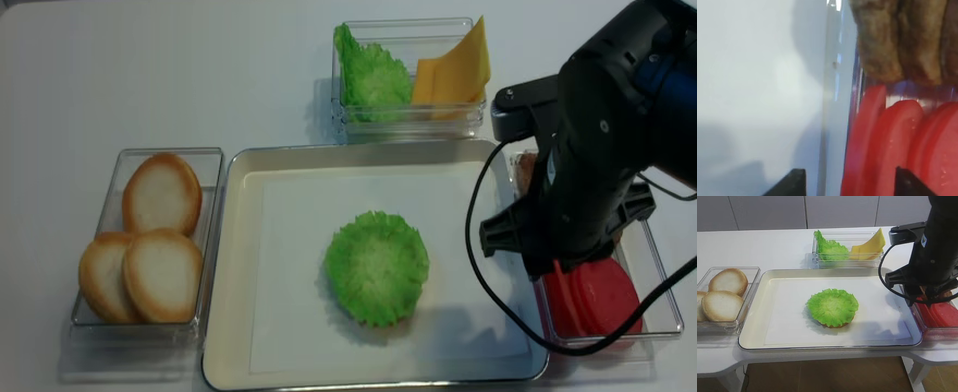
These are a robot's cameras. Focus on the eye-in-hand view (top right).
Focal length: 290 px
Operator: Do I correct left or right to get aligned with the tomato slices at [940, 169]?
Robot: right
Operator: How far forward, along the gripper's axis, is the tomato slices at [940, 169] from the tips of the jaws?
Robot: 4 cm
